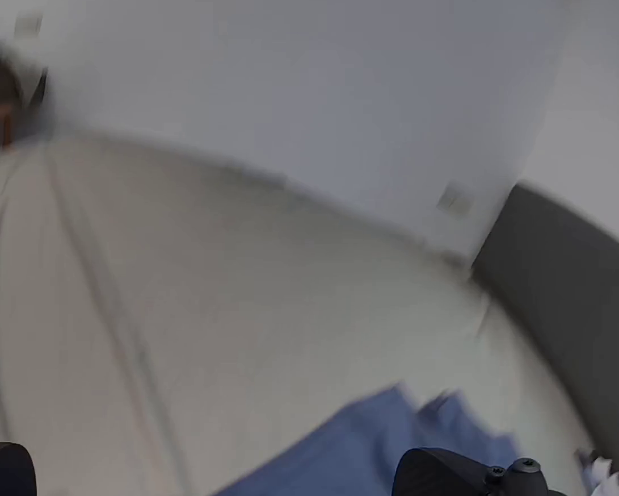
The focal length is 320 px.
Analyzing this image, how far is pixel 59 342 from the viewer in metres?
0.29

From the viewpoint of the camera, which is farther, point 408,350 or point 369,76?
point 369,76

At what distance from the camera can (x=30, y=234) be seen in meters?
0.42

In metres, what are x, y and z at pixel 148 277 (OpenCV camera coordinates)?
(-0.262, 0.046, 0.481)

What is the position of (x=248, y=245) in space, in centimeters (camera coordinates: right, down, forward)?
(-14.0, -0.6, 74.5)

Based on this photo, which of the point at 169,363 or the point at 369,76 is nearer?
the point at 169,363

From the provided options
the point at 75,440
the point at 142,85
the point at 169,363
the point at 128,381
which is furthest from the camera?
the point at 142,85

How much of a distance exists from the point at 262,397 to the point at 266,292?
0.24 m

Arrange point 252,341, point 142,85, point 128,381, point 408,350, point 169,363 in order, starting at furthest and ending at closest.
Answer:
point 142,85 → point 408,350 → point 252,341 → point 169,363 → point 128,381

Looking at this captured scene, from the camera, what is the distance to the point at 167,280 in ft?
1.63

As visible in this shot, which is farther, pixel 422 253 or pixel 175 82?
pixel 422 253

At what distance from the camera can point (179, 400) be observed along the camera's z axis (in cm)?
31.5

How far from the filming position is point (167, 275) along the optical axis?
51.1 cm

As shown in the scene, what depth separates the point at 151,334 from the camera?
0.38 m

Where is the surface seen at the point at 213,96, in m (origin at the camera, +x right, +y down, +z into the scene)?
(-0.366, -0.645, 1.230)

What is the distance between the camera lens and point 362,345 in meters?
0.59

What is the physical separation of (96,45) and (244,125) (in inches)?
30.97

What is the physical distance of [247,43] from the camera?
1.15 m

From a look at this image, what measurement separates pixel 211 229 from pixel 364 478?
60.7cm

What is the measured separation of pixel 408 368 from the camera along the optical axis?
58.3cm

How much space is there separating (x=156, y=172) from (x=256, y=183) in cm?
40.7

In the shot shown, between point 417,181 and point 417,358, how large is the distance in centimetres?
101.2

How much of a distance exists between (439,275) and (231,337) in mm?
1008
